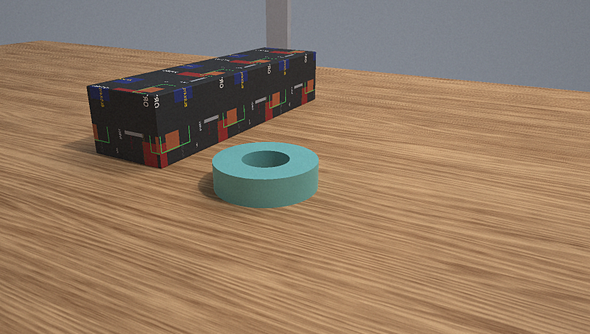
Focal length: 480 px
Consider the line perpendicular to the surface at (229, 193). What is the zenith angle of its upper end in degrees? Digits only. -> 90
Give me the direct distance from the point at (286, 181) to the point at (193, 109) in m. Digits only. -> 0.121
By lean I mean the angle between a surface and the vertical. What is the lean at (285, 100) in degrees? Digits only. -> 0
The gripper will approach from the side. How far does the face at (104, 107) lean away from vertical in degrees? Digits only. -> 0
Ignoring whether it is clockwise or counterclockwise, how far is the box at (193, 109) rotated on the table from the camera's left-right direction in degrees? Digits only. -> 61
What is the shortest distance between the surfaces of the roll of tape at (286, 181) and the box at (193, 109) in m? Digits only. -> 0.046
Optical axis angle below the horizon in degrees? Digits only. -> 21
